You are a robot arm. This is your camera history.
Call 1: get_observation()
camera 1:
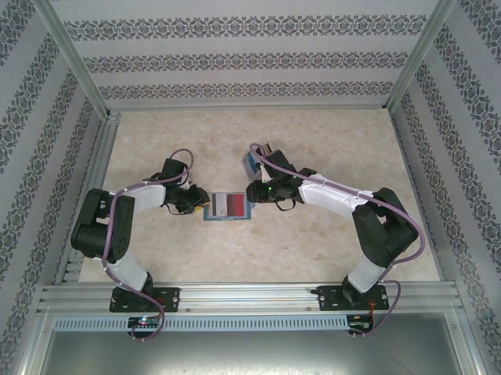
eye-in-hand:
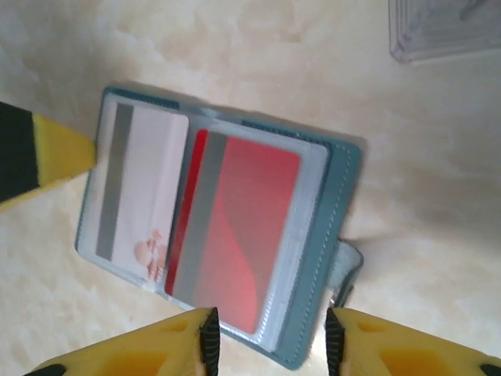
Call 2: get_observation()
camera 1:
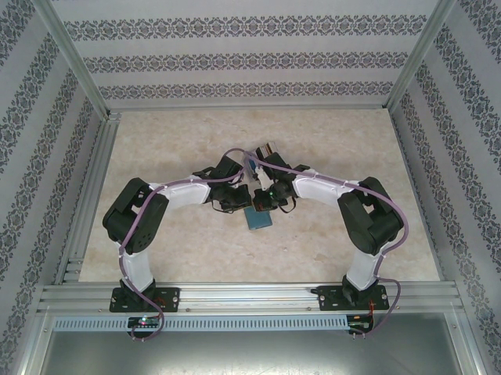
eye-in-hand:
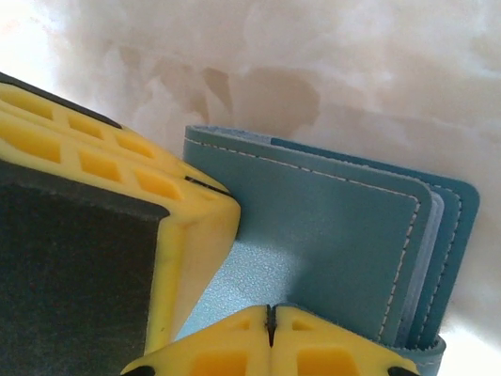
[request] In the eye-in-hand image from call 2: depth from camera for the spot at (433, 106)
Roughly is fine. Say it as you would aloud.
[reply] Ninety millimetres.
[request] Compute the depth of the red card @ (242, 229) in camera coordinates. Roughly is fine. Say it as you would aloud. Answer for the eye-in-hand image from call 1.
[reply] One hundred seventy-two millimetres.
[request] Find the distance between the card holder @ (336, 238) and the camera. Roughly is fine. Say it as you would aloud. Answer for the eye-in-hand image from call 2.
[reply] Eighty-eight millimetres.
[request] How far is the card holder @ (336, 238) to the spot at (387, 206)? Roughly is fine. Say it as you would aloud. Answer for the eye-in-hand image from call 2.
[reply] Fifteen millimetres.
